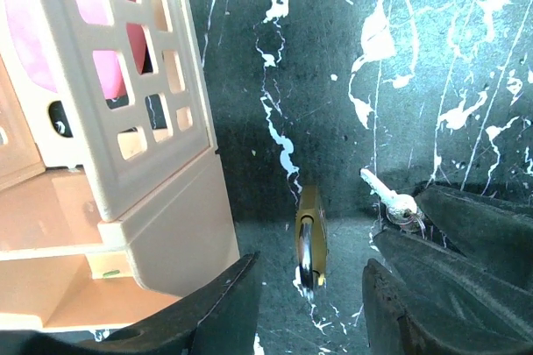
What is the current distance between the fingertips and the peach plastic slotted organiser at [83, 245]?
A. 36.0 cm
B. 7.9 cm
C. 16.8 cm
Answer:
B. 7.9 cm
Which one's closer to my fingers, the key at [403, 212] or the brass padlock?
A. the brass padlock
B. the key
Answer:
A. the brass padlock
